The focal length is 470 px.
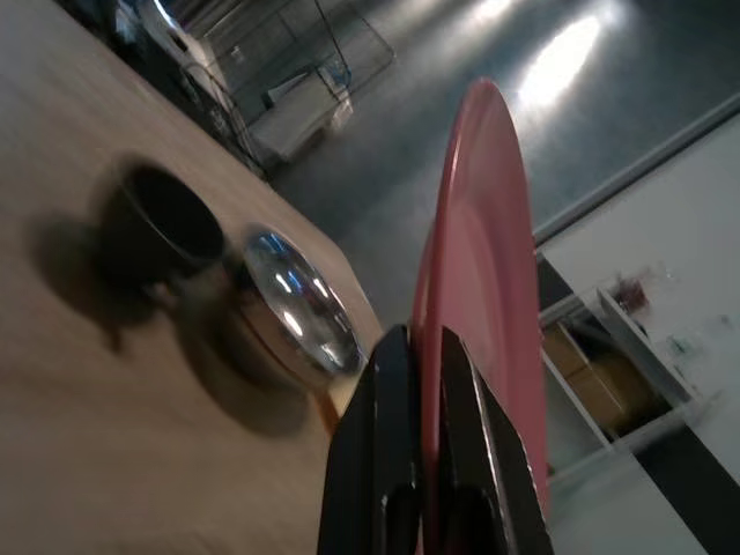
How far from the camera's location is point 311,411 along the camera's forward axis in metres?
0.427

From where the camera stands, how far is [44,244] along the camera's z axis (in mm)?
276

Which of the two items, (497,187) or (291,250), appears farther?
(291,250)

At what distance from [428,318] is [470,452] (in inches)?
0.93

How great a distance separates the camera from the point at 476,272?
7.33 inches

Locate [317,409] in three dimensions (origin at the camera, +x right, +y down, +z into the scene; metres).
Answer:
(-0.051, 0.124, 0.439)

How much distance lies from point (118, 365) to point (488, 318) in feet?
0.692

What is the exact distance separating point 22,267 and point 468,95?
25.5 cm

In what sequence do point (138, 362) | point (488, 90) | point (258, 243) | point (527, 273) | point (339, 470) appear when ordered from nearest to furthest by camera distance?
point (339, 470) → point (488, 90) → point (527, 273) → point (138, 362) → point (258, 243)

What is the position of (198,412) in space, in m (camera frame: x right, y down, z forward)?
(-0.112, 0.087, 0.302)

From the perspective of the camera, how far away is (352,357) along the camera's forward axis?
0.436 metres

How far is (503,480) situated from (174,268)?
283 millimetres

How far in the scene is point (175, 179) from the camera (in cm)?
34.2

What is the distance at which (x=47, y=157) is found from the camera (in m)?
0.330

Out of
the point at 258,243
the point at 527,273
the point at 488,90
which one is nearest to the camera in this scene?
the point at 488,90

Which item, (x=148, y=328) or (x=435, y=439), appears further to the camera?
(x=148, y=328)

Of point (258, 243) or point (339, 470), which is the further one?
point (258, 243)

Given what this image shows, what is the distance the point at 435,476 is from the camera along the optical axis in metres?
0.071

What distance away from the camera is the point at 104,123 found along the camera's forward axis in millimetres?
445

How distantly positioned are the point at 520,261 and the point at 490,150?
0.196 ft

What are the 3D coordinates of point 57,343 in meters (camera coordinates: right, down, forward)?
(-0.165, 0.035, 0.245)

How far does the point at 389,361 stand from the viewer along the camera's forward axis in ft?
0.279

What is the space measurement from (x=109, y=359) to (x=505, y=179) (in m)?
0.235
